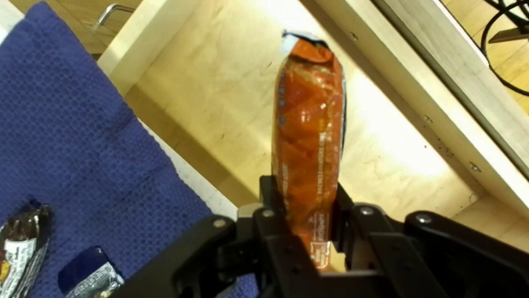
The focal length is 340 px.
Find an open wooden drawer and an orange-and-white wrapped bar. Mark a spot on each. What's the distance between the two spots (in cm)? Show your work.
Open wooden drawer: pixel (215, 92), depth ≈ 34.7 cm
Orange-and-white wrapped bar: pixel (308, 124), depth ≈ 13.0 cm
Difference across the image ≈ 7.6 cm
Depth difference = 34.7 − 13.0 = 21.7 cm
Distance = √(difference across the image² + depth difference²) = √(7.6² + 21.7²) = 23.0 cm
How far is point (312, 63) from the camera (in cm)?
12.5
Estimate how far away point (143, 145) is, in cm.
20.3
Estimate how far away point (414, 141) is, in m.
0.344
